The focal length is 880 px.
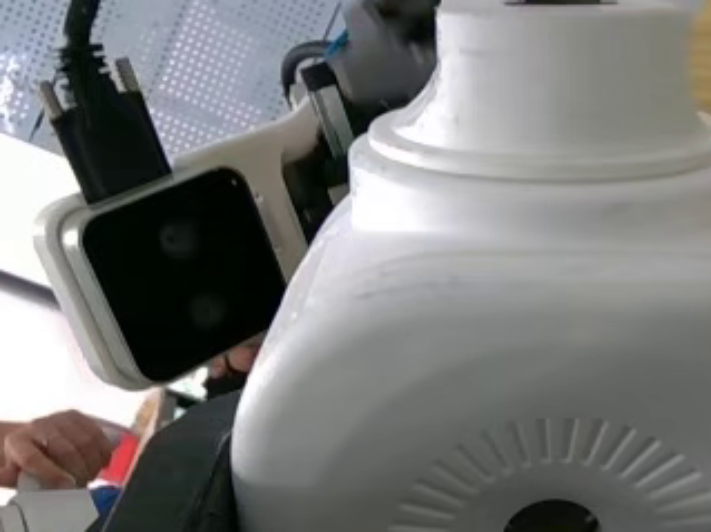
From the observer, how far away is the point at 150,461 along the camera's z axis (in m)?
0.079

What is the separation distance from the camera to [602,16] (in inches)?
2.64

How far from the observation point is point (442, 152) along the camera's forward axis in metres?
0.074

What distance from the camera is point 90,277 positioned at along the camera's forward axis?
193 mm

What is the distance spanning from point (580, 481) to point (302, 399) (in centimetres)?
2.4

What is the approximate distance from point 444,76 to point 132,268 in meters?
0.132

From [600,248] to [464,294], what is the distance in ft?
0.039

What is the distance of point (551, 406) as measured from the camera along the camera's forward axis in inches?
2.66

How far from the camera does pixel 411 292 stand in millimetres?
68

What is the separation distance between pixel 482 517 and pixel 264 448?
1.9 centimetres

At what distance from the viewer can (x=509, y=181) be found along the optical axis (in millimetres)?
70

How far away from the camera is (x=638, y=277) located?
0.066 metres

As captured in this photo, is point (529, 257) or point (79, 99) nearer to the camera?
point (529, 257)

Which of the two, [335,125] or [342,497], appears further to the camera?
[335,125]

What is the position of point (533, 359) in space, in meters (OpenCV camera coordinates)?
(0.014, 0.007, 0.066)

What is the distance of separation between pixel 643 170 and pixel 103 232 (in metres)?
0.146

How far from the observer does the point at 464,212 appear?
0.235ft

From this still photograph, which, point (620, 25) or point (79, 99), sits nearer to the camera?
point (620, 25)

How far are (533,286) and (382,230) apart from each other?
0.017 metres

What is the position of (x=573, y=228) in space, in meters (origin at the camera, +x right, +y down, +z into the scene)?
(0.018, -0.003, 0.069)

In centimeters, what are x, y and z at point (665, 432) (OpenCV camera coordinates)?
(2.5, 1.3, 6.7)
